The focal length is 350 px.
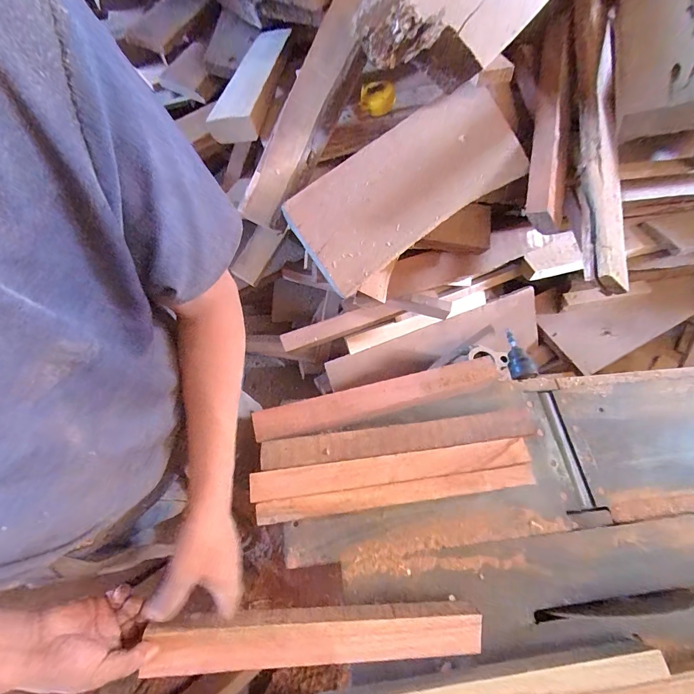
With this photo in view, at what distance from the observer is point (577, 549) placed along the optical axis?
1.821 ft

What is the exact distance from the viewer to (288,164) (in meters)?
0.774

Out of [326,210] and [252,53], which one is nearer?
[326,210]

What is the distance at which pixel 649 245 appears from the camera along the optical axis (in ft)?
3.811

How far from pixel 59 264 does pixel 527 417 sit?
25.45 inches

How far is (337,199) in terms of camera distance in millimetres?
689

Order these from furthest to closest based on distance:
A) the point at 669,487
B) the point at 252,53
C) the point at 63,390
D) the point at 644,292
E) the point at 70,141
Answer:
the point at 644,292 → the point at 252,53 → the point at 669,487 → the point at 63,390 → the point at 70,141

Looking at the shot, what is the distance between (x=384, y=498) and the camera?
54.0 centimetres

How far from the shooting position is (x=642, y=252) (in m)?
1.178

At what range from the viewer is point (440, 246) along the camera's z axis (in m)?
0.874

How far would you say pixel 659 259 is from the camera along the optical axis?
1179 mm

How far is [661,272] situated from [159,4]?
181.5 centimetres

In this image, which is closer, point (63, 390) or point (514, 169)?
point (63, 390)

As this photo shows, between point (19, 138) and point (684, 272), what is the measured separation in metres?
1.850

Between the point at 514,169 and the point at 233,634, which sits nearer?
the point at 233,634

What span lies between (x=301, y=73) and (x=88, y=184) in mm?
890

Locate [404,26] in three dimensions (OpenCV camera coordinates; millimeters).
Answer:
(77, -429, 473)

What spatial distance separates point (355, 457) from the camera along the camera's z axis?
558 millimetres

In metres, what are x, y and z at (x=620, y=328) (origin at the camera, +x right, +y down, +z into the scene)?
(0.939, -0.064, 1.210)

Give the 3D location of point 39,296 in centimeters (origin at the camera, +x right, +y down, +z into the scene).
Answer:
(-17.2, -2.8, 19.8)

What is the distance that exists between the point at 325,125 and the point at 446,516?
78.3 centimetres

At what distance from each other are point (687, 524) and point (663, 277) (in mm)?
1122

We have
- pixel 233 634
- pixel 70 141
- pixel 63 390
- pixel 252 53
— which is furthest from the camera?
pixel 252 53
